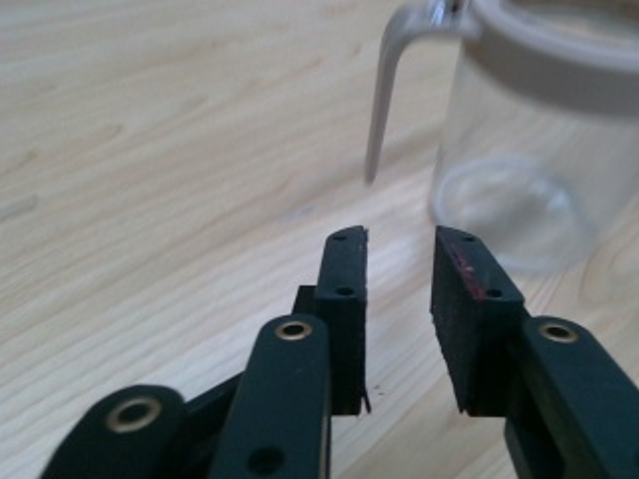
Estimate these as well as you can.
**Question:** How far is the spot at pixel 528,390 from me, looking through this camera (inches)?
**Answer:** About 2.6in.

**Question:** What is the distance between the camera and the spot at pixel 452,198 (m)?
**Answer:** The depth is 0.173m.

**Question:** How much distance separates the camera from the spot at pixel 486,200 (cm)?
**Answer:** Maybe 15.8cm.

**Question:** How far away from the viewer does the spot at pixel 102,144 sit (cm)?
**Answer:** It's 23.4cm away.

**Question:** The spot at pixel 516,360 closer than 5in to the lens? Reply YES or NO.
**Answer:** YES.

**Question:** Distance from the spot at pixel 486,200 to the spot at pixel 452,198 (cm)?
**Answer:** Roughly 1.7cm.

